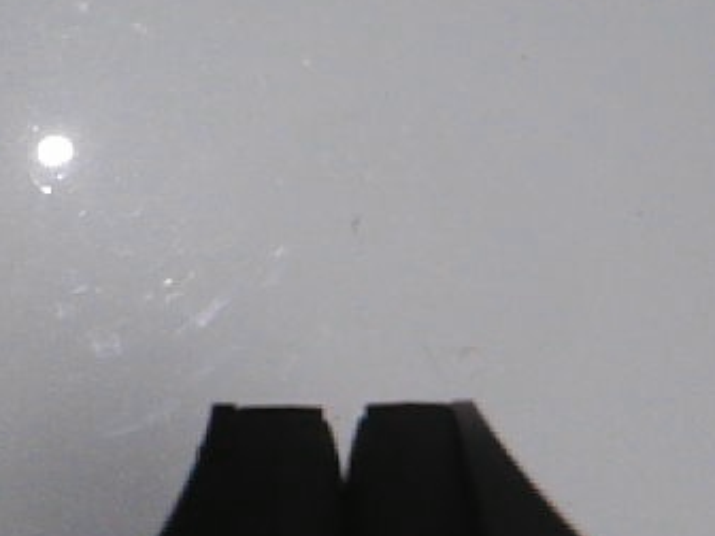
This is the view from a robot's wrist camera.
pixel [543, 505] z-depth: 97 millimetres.
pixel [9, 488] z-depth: 342 millimetres.
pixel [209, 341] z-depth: 367 millimetres.
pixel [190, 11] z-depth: 428 millimetres.
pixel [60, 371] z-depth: 359 millimetres.
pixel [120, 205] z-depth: 388 millimetres.
